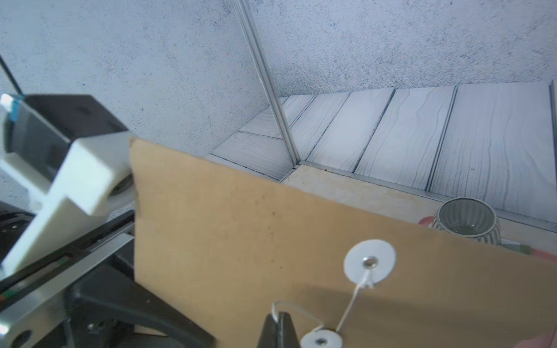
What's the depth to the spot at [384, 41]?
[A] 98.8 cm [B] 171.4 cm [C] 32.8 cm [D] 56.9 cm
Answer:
D
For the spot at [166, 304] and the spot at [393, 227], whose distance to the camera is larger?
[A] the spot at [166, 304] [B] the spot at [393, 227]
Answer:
A
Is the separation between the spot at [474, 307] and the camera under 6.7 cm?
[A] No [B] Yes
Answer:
A
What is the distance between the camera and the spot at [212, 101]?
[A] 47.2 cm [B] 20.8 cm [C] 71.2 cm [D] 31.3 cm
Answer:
C
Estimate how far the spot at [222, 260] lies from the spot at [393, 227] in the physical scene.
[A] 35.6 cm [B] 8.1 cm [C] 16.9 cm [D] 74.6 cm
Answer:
B
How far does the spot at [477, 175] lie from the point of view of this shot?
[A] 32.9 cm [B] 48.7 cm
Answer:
B
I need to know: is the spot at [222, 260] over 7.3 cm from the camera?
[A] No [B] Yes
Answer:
B
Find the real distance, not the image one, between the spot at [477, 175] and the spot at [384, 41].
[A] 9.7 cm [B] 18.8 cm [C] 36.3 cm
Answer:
C
